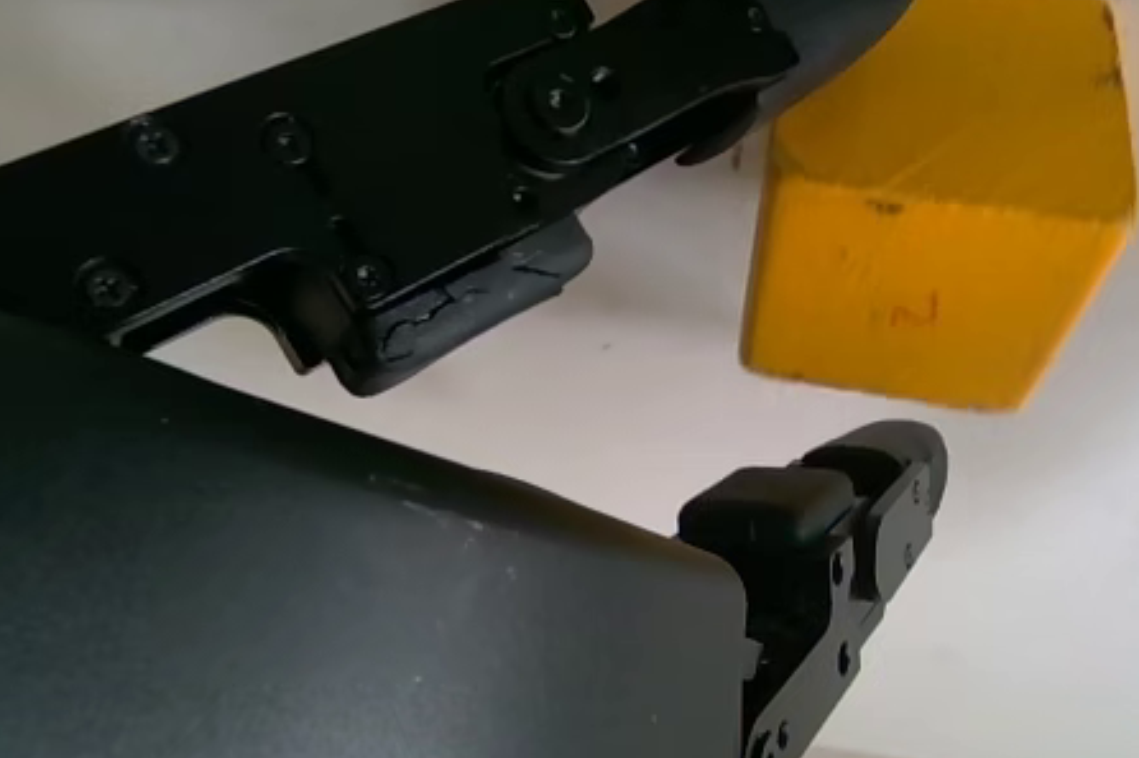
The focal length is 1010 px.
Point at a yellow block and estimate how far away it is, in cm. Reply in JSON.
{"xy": [951, 190], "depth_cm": 13.0}
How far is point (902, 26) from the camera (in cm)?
14.3
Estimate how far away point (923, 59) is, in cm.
14.0
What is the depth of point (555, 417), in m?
0.293
